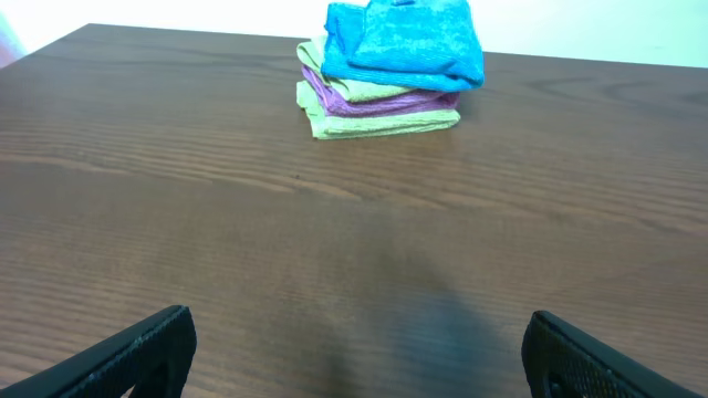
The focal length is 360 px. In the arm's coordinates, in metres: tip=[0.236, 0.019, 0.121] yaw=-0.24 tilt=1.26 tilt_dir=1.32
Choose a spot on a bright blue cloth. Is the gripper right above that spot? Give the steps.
Bright blue cloth: pixel (406, 44)
Where the gripper would land: below the image
Error right in the image ≈ 0.046 m
Error up in the image ≈ 0.287 m
Image right, in the arm's axes = (cos(yaw), sin(yaw)) = (cos(-0.24), sin(-0.24)) = (0.971, -0.238)
Image up, in the arm's axes = (-sin(yaw), cos(yaw)) = (0.238, 0.971)
Move = error right × image right + error up × image up = 0.046 × (0.971, -0.238) + 0.287 × (0.238, 0.971) = (0.113, 0.268) m
New position = tip + move = (0.236, 0.019) + (0.113, 0.268) = (0.349, 0.287) m
Distance to move = √(0.113² + 0.268²) = 0.291 m
Lined up (within 0.02 m)? 0.291 ≥ 0.02, so no
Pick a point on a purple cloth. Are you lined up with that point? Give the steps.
Purple cloth: pixel (422, 100)
Where the gripper would land: below the image
Error right in the image ≈ 0.067 m
Error up in the image ≈ 0.284 m
Image right, in the arm's axes = (cos(yaw), sin(yaw)) = (cos(-0.24), sin(-0.24)) = (0.971, -0.238)
Image up, in the arm's axes = (-sin(yaw), cos(yaw)) = (0.238, 0.971)
Move = error right × image right + error up × image up = 0.067 × (0.971, -0.238) + 0.284 × (0.238, 0.971) = (0.133, 0.260) m
New position = tip + move = (0.236, 0.019) + (0.133, 0.260) = (0.369, 0.279) m
Distance to move = √(0.133² + 0.260²) = 0.292 m
Lined up (within 0.02 m)? 0.292 ≥ 0.02, so no
